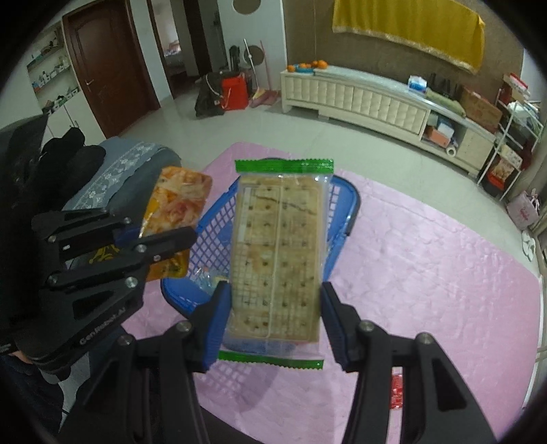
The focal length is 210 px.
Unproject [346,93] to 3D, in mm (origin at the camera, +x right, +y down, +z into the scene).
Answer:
(498, -978, 1168)

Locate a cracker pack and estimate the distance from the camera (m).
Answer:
[279, 253], 0.118 m

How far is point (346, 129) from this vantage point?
1.343m

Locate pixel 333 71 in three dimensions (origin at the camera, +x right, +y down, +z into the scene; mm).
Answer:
(415, -1148, 1122)

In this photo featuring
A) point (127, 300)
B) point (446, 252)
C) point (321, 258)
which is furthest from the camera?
point (446, 252)

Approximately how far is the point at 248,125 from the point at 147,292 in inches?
58.47

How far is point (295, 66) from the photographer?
4.007ft

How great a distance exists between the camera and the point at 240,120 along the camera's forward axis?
1.542 meters

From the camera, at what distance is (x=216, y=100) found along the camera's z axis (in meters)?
1.507

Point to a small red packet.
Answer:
(397, 391)

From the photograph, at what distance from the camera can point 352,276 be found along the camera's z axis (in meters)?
0.336

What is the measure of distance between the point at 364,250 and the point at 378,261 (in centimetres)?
3.3

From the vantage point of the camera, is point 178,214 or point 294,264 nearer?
point 294,264

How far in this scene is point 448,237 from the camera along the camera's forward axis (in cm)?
35.2

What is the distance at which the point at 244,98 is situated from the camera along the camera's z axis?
1.601m

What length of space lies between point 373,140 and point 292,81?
74.4 cm

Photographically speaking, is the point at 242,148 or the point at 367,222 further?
the point at 242,148

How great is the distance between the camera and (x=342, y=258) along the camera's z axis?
0.355m

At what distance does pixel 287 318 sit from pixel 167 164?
735mm
